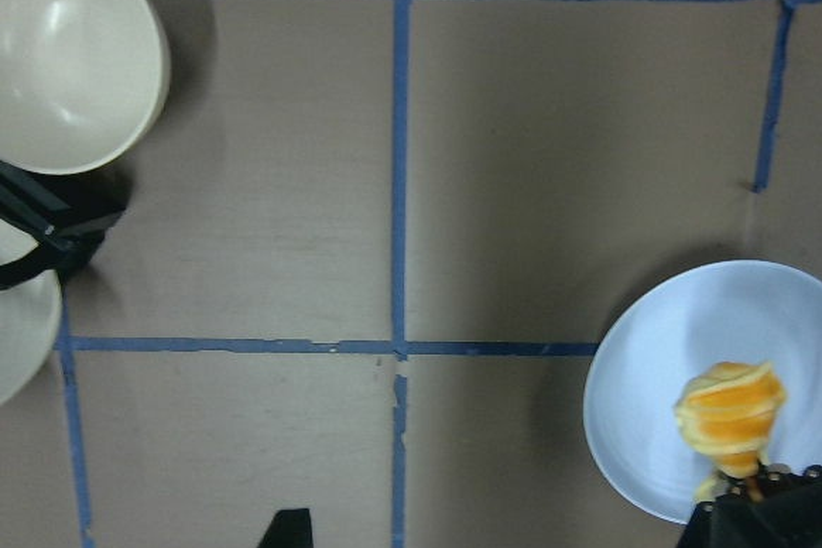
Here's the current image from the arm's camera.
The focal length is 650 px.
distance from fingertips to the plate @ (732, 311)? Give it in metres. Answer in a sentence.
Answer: The gap between the jaw tips and the plate @ (732, 311) is about 0.369 m.
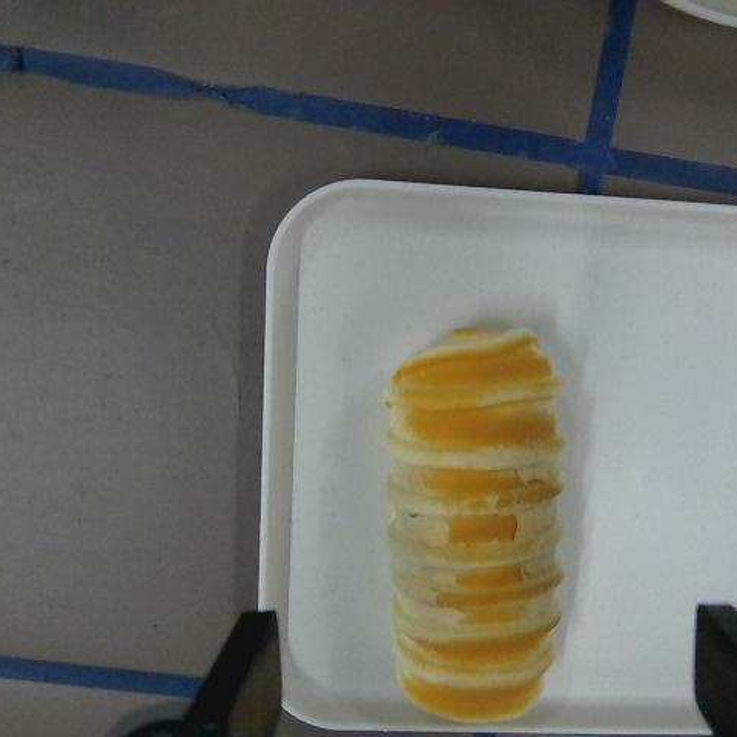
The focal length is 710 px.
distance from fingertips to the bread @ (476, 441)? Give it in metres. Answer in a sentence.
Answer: The gap between the jaw tips and the bread @ (476, 441) is about 0.094 m.
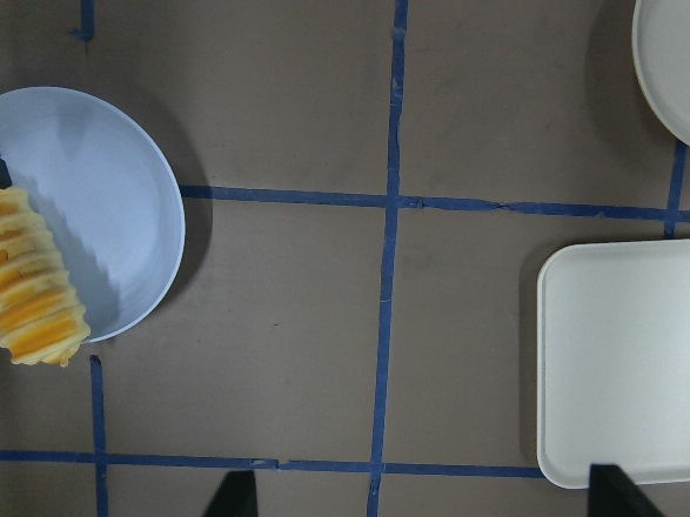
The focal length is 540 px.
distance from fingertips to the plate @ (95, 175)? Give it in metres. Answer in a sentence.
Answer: The gap between the jaw tips and the plate @ (95, 175) is about 0.398 m.
